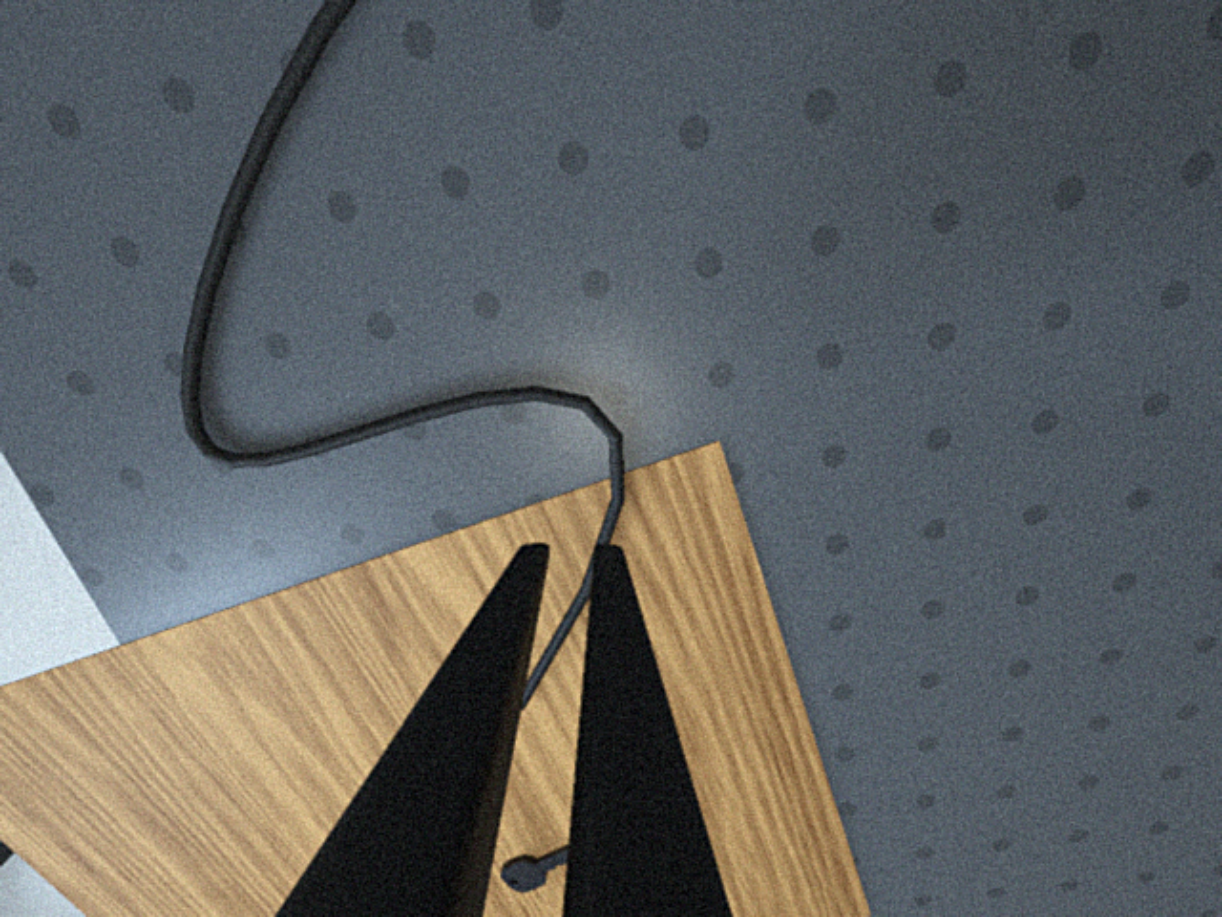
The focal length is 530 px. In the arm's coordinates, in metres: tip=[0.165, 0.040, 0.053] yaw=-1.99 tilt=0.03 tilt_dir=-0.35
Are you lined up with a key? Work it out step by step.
Key: pixel (531, 870)
Going straight down, the gripper lands at: (586, 458)
Offset right in the image: about -0.028 m
Offset up in the image: about -0.215 m
Image right, in the arm's axes = (cos(yaw), sin(yaw)) = (cos(-1.99), sin(-1.99)) = (-0.407, -0.913)
Image up, in the arm's axes = (-sin(yaw), cos(yaw)) = (0.913, -0.407)
Move = offset right * image right + offset up * image up = -0.028 * (-0.407, -0.913) + (-0.215) * (0.913, -0.407) = (-0.185, 0.113) m
Target = tip + move = (0.165, 0.040) + (-0.185, 0.113) = (-0.020, 0.153) m
Length of the move = sqrt((-0.185)^2 + 0.113^2) = 0.217 m
Lined up (within 0.02 m)? 0.217 >= 0.02, so no
